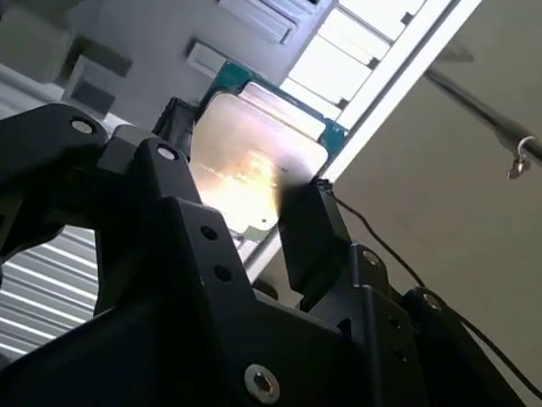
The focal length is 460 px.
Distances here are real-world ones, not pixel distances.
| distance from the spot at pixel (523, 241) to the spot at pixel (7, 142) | 1.8 meters. |
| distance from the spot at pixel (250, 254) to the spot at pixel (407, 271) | 1.3 meters. |
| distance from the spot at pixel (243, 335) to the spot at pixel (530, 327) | 2.1 meters. |
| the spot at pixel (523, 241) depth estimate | 1.6 meters. |
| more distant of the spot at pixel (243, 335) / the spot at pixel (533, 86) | The spot at pixel (533, 86). |
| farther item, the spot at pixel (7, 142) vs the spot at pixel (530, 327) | The spot at pixel (530, 327). |
